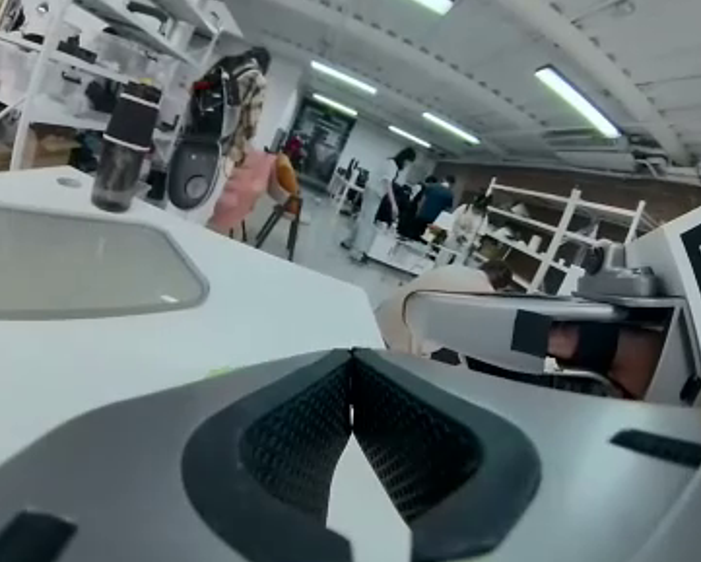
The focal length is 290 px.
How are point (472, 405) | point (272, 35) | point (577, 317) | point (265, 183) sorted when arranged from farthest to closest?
point (272, 35) > point (265, 183) > point (577, 317) > point (472, 405)

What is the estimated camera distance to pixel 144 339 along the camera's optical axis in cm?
29.0

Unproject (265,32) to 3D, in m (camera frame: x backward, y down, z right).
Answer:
(-3.721, -4.139, -1.510)

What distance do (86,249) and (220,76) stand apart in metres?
1.481

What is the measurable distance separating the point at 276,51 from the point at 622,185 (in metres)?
5.652

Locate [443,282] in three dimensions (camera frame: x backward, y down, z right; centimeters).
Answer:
(-154.2, 2.1, 49.1)

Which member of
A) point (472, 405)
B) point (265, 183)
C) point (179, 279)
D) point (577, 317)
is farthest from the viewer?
point (265, 183)

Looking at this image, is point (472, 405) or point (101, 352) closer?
point (472, 405)

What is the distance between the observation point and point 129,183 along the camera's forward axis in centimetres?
46.0

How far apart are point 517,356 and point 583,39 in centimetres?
289.1

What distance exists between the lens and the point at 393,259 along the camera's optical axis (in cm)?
392.3

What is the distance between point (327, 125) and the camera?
13.952 ft

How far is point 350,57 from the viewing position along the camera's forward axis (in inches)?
148.39

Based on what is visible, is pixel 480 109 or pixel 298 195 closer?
pixel 298 195

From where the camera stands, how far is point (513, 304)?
13.1 cm

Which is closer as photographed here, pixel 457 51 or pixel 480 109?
pixel 457 51

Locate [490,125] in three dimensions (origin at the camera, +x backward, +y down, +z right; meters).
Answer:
(-4.097, -2.463, 2.353)

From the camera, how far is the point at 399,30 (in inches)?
105.45

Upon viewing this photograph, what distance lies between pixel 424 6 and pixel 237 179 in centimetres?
252.4

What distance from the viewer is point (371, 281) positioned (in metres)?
3.250

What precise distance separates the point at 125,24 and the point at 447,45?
3.306m

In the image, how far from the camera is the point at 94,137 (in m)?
1.974

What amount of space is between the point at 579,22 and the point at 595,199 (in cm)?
261.1
